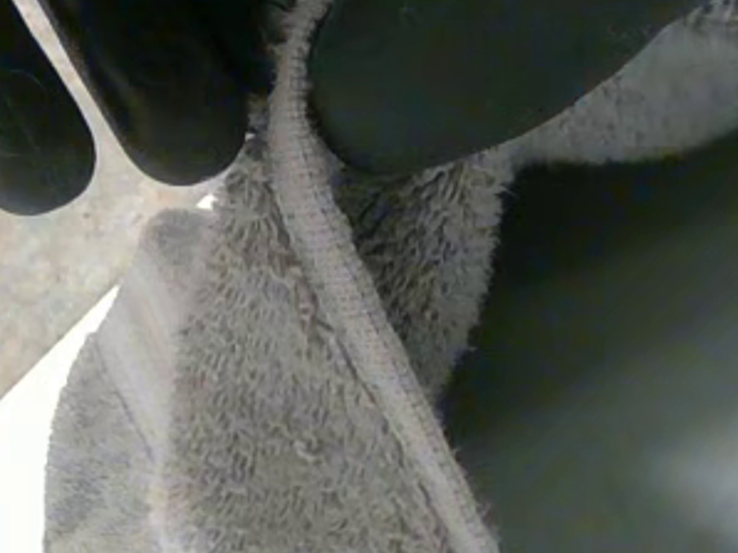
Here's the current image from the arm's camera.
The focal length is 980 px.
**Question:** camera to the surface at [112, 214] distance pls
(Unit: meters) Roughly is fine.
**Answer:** 0.68 m from the camera.

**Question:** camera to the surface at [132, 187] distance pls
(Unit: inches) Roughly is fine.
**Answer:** It's roughly 27 in from the lens.

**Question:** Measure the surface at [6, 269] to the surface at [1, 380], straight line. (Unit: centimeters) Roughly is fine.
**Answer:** My estimate is 8 cm.

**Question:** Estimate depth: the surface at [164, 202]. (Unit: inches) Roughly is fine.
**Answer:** 27 in or so.

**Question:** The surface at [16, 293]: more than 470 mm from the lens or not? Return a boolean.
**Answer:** true

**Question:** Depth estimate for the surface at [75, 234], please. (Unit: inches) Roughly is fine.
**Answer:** 26 in.

